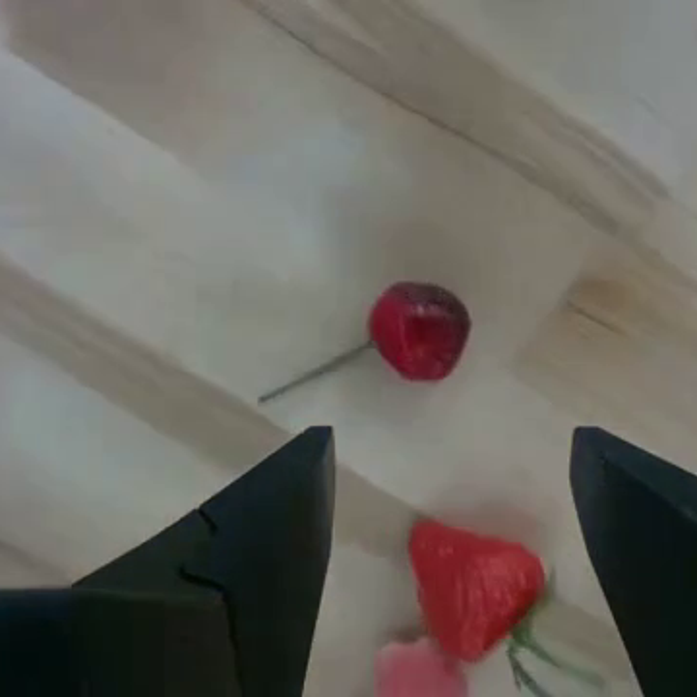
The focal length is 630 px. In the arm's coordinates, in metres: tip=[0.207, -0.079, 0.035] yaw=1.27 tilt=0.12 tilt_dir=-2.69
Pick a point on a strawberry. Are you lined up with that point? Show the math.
Strawberry: at (475, 579)
Spot straight below the gripper: (470, 369)
Offset right in the image: about 0.003 m
Offset up in the image: about -0.045 m
Image right, in the arm's axes = (cos(yaw), sin(yaw)) = (cos(1.27), sin(1.27)) = (0.296, 0.955)
Image up, in the arm's axes = (-sin(yaw), cos(yaw)) = (-0.955, 0.296)
Move = offset right * image right + offset up * image up = 0.003 * (0.296, 0.955) + (-0.045) * (-0.955, 0.296) = (0.044, -0.010) m
Goal = tip + move = (0.207, -0.079) + (0.044, -0.010) = (0.251, -0.089) m
Length of the move = sqrt(0.044^2 + (-0.010)^2) = 0.045 m
Lined up (within 0.02 m)? 0.045 >= 0.02, so no
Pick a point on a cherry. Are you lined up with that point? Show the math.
Cherry: at (421, 332)
Spot straight below the gripper: (470, 369)
Offset right in the image: about -0.010 m
Offset up in the image: about 0.014 m
Image right, in the arm's axes = (cos(yaw), sin(yaw)) = (cos(1.27), sin(1.27)) = (0.296, 0.955)
Image up, in the arm's axes = (-sin(yaw), cos(yaw)) = (-0.955, 0.296)
Move = offset right * image right + offset up * image up = -0.010 * (0.296, 0.955) + 0.014 * (-0.955, 0.296) = (-0.016, -0.005) m
Goal = tip + move = (0.207, -0.079) + (-0.016, -0.005) = (0.191, -0.084) m
Length of the move = sqrt((-0.016)^2 + (-0.005)^2) = 0.017 m
Lined up (within 0.02 m)? 0.017 < 0.02, so yes
